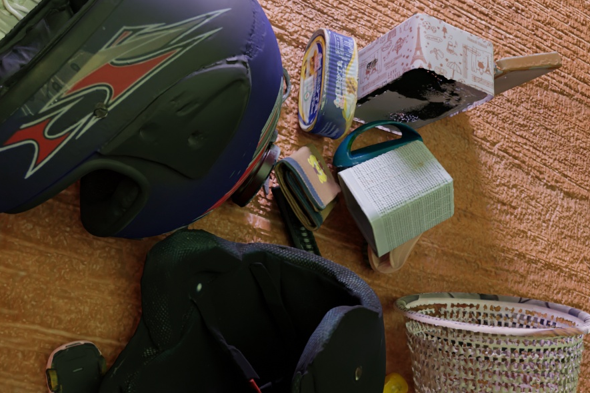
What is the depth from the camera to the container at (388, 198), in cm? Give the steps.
Edge pixels: (353, 218), (443, 167)
Real size parallel to the image plane: about 12.6 cm
Size in pixels = sqrt((443 - 353)^2 + (218 - 167)^2) = 103 px
Focal length: about 610 px
Distance = focal length * real size / size in pixels = 610 * 12.6 / 103 = 74.6 cm
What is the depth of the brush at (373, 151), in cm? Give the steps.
Edge pixels: (332, 165), (419, 133)
Real size parallel to the image plane: about 12.3 cm
Size in pixels = sqrt((419 - 332)^2 + (165 - 133)^2) = 93 px
Distance = focal length * real size / size in pixels = 610 * 12.3 / 93 = 80.7 cm
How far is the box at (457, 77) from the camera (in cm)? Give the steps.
Edge pixels: (357, 52), (560, 66)
Real size parallel to the image plane: about 27.6 cm
Size in pixels = sqrt((560 - 357)^2 + (66 - 52)^2) = 203 px
Distance = focal length * real size / size in pixels = 610 * 27.6 / 203 = 82.9 cm
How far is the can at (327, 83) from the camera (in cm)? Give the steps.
Edge pixels: (334, 31), (324, 136)
Real size parallel to the image plane: about 13.9 cm
Size in pixels = sqrt((334 - 324)^2 + (136 - 31)^2) = 105 px
Distance = focal length * real size / size in pixels = 610 * 13.9 / 105 = 80.8 cm
